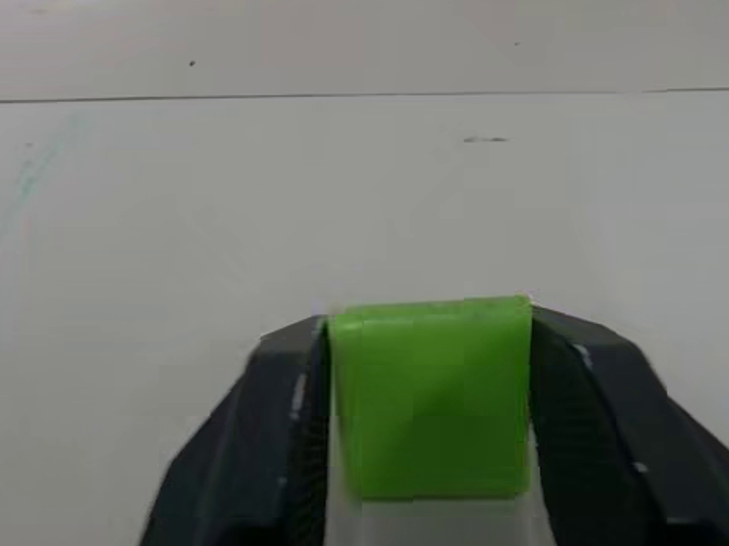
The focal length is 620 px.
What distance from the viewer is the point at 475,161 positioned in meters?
0.166

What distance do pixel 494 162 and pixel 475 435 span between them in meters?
0.092

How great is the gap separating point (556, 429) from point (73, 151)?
162mm

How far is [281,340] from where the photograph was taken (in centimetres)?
8.1

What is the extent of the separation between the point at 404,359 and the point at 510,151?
0.320ft

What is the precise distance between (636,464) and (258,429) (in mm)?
38

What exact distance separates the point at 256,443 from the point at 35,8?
27.0cm

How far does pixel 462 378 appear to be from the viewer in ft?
0.292

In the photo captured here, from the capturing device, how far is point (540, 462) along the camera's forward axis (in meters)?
0.085

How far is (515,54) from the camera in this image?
0.204 metres

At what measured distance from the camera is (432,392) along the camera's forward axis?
0.090m

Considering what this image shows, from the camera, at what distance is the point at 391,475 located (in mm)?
98

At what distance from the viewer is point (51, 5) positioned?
0.861ft

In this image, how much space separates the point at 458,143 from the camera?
0.172 meters

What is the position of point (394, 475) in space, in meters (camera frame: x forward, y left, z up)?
(0.097, -0.005, -0.032)

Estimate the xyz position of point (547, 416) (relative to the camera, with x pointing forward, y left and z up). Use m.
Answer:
(0.082, -0.024, -0.019)

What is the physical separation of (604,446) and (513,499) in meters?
0.040

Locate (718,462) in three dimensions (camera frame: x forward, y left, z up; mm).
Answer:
(61, -35, -19)
